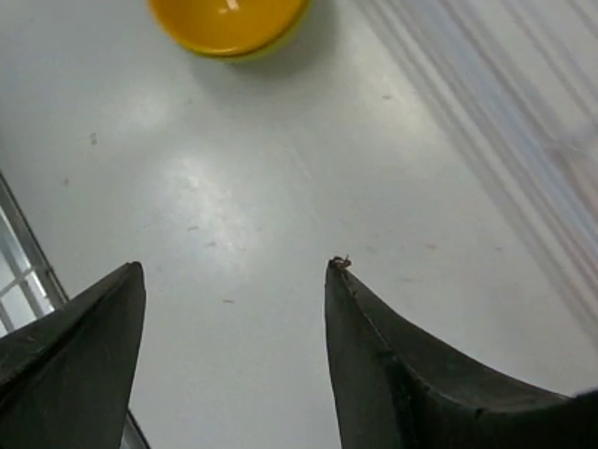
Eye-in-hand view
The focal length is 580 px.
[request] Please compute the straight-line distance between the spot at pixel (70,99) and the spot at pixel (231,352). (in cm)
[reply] It comes to 23.4 centimetres.
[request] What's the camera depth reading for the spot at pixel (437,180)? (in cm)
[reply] 39.0 centimetres.
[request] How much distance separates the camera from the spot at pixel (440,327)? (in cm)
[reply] 38.6 centimetres or so.
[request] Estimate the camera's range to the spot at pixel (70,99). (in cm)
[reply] The depth is 44.6 centimetres.
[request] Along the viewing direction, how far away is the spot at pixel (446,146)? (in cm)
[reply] Approximately 38.9 centimetres.
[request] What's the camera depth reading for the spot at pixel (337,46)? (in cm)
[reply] 40.5 centimetres.
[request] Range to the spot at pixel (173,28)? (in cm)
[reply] The camera is 36.5 centimetres from the spot at pixel (173,28).
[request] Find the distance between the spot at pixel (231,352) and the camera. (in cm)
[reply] 41.4 centimetres from the camera.
